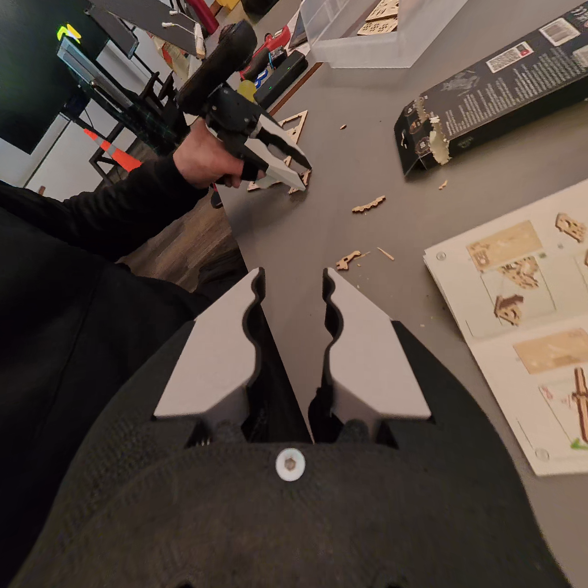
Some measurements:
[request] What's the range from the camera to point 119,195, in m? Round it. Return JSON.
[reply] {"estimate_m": 0.39}
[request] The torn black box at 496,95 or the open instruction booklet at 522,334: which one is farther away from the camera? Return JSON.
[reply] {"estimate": "torn black box"}
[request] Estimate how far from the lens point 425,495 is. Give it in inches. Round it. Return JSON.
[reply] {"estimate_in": 2}
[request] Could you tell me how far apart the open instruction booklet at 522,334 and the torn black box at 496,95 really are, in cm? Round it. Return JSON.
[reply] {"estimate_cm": 23}
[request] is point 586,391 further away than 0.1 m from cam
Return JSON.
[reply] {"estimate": true}
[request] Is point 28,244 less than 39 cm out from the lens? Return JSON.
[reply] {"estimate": true}
